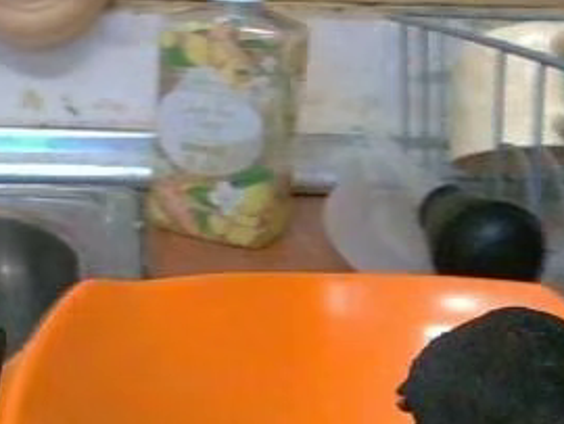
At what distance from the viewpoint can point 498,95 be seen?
0.482 metres

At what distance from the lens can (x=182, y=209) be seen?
477mm

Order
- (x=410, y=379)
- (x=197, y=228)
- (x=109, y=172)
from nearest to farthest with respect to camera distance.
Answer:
(x=410, y=379) < (x=197, y=228) < (x=109, y=172)

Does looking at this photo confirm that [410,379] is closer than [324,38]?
Yes

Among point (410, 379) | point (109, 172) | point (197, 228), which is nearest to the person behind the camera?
point (410, 379)

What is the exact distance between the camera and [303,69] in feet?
1.547

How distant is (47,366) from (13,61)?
1.291 feet

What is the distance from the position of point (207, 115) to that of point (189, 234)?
0.230 ft

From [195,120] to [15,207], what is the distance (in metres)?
0.124

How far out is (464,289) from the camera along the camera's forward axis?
0.286 metres

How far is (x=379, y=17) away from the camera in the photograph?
1.921 feet

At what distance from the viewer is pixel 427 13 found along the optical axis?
0.585 m

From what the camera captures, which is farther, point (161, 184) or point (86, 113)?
point (86, 113)

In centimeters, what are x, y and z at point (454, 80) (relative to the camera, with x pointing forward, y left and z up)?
(52.0, -9.8, 7.6)

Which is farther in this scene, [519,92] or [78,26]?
[78,26]

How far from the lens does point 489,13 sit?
22.70 inches

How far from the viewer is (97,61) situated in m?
0.563

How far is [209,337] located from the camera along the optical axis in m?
0.258

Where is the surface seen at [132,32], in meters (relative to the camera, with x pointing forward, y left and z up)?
(0.562, 0.101, 0.120)

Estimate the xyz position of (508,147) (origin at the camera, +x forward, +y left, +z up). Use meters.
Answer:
(0.488, -0.121, 0.034)

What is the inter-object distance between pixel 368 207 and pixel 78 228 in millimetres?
165

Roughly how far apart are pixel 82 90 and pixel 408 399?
0.499 meters

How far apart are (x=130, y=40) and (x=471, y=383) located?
1.657ft
